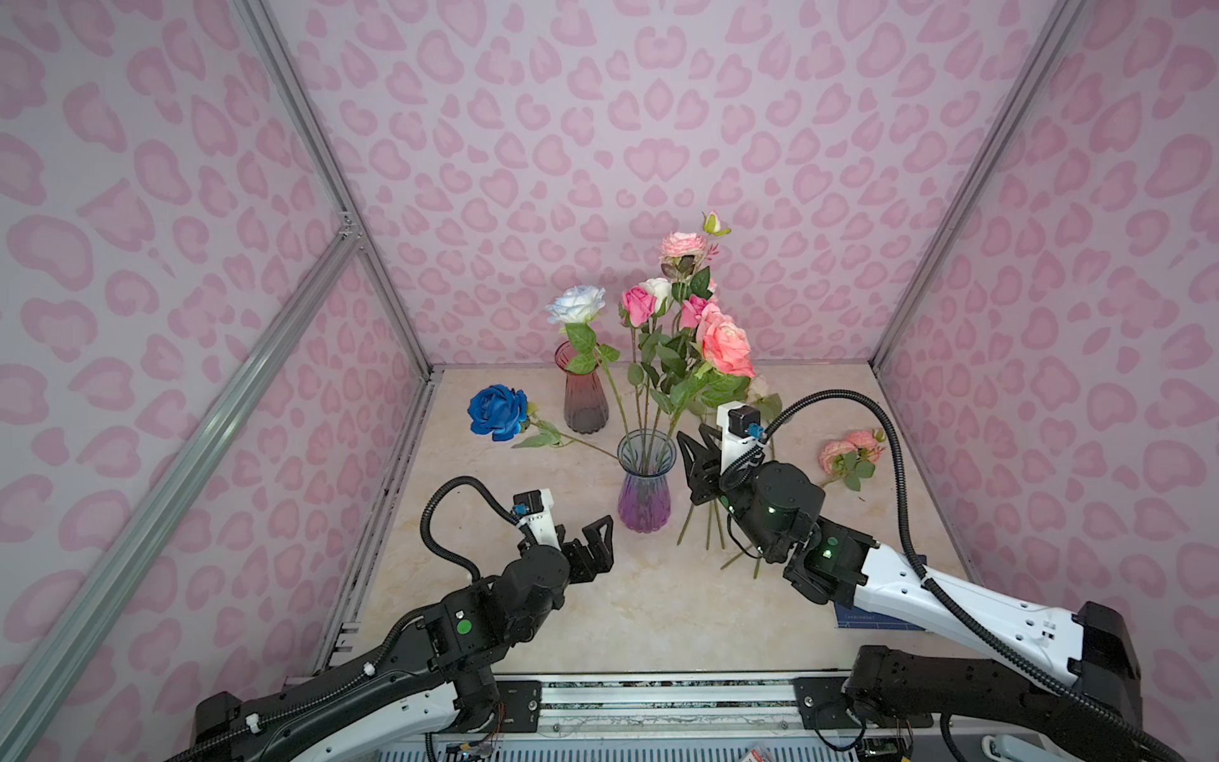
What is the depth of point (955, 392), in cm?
100.5
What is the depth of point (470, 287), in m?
1.093
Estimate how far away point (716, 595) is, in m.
0.862
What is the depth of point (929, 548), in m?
0.937
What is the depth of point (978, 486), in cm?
93.4
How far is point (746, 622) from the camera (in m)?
0.834
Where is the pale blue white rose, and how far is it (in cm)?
(576, 306), 68.4 cm
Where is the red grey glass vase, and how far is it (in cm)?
(586, 406), 103.3 cm
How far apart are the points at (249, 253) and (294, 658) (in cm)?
66.1
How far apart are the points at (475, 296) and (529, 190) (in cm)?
29.4
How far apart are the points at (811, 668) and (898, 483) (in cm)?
43.8
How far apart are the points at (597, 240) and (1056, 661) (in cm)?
93.1
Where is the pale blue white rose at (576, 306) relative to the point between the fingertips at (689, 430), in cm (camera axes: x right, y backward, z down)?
-16.3, 0.8, -18.0
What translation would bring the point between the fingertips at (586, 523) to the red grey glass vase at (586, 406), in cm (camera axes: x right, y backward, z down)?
-2.4, -28.7, -18.3
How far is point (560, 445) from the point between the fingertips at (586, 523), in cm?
14.9
